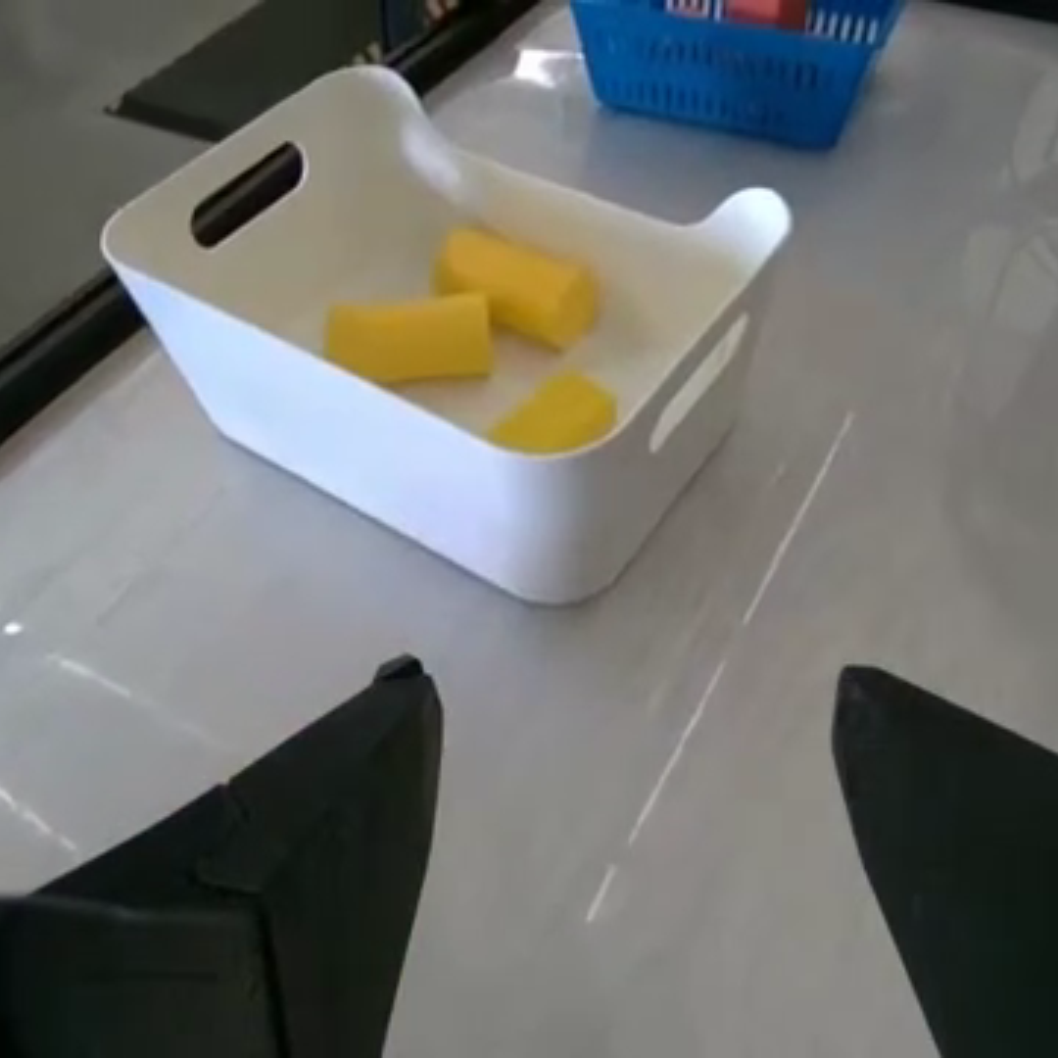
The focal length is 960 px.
### Give your best guess for how wide the yellow block located at [542, 292] is. Roughly is fine.
About 3cm.

### What distance separates the white bin located at [536, 518] from the yellow block located at [542, 292]? Roughly is fine.
About 12cm.

### Of the white bin and the yellow block located at [542, 292], which lies nearer to the camera?
The white bin.

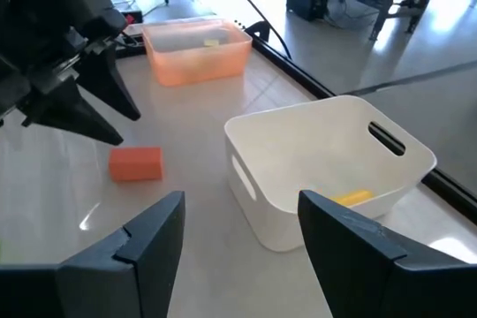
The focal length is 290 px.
### Give your best guess for how wide the red block is. Roughly is fine.
About 4cm.

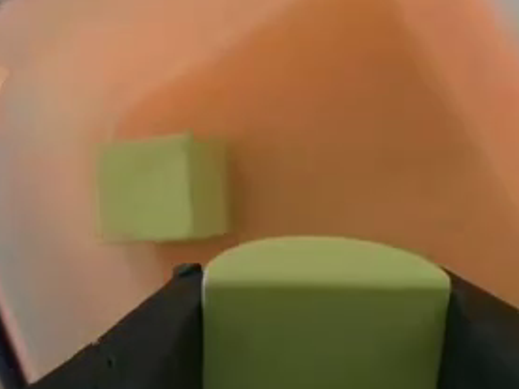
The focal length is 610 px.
### Give your best guess for how wide the light green block located at [164, 179] is. Roughly is fine.
About 4cm.

